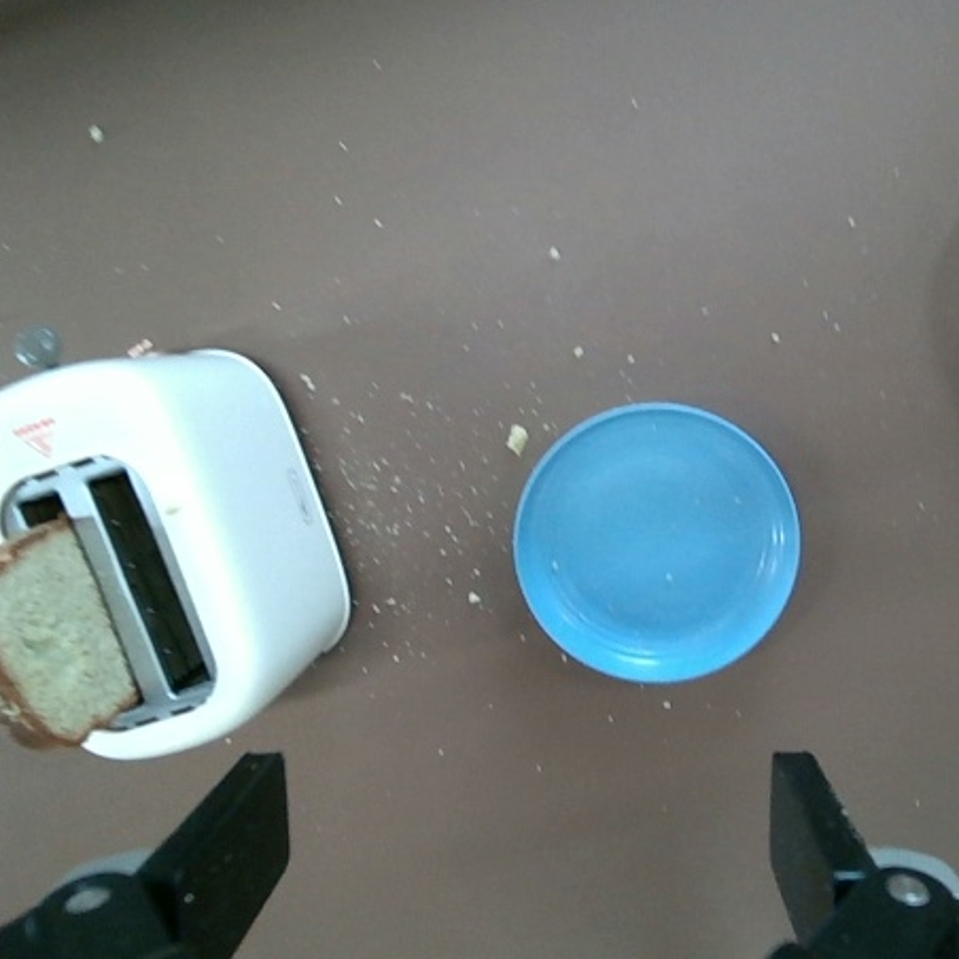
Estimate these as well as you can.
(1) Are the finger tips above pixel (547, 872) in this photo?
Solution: yes
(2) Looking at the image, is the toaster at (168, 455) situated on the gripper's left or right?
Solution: left
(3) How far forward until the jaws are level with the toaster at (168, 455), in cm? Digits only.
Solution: 27.4
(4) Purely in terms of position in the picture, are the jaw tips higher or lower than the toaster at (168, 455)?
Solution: lower
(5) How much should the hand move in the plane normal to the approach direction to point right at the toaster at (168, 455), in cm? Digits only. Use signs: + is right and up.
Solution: (-21.1, 4.1)
